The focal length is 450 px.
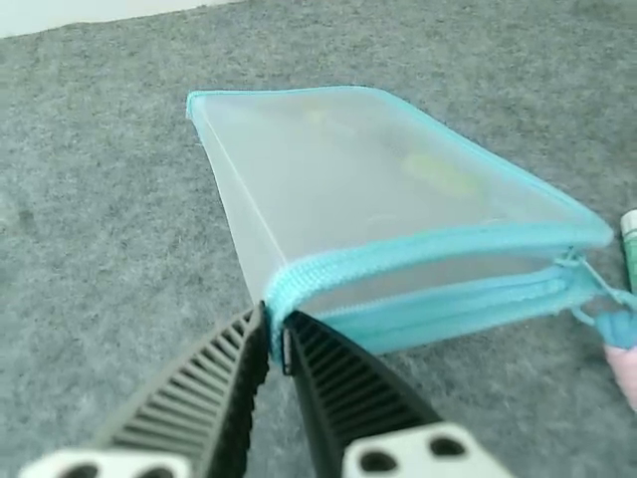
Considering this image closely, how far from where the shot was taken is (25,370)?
0.659 ft

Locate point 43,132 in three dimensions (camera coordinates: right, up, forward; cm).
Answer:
(-16.6, 6.6, 27.3)

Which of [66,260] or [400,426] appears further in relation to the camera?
[66,260]

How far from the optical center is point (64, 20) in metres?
0.334

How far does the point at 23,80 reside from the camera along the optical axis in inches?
11.81

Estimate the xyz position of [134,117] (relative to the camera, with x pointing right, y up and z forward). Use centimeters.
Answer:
(-11.1, 7.6, 27.5)

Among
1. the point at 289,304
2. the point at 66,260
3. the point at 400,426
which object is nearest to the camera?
the point at 400,426

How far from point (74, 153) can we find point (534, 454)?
27.7cm

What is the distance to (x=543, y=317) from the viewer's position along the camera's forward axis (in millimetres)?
200

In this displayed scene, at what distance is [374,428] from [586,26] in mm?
311

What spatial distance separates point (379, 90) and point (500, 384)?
178 millimetres

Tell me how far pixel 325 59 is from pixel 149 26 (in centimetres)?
13.5

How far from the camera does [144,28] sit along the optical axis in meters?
0.322

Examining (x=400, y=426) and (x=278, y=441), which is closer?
(x=400, y=426)

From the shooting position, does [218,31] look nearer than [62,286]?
No

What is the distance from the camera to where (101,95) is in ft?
0.942

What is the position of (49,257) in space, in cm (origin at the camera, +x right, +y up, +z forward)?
(-13.6, -0.8, 22.9)

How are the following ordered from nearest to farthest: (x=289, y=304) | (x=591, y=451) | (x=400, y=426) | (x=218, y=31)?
(x=400, y=426)
(x=289, y=304)
(x=591, y=451)
(x=218, y=31)

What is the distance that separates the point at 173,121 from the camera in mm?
271

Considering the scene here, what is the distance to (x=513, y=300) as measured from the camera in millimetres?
164

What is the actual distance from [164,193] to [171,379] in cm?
16.7

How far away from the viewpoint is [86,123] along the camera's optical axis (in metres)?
0.275

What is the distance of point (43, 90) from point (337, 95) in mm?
193
